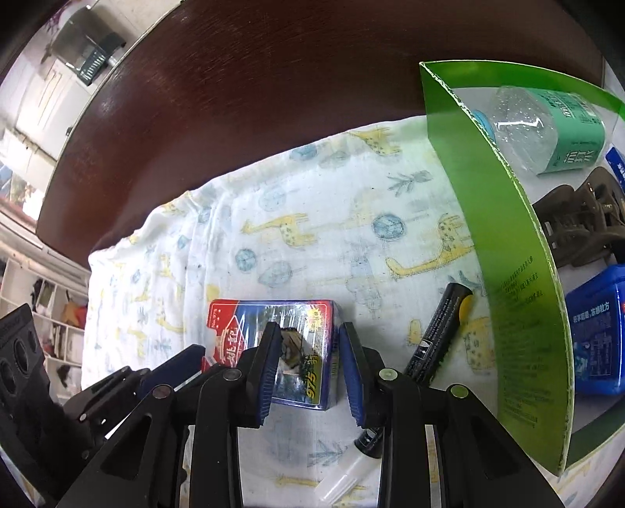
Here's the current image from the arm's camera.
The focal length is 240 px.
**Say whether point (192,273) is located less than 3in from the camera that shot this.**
No

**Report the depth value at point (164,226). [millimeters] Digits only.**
232

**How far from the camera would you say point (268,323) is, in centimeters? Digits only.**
11.6

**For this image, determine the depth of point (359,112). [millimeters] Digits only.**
144

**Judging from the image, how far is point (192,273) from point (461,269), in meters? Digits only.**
0.205

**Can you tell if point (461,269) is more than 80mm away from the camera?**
Yes

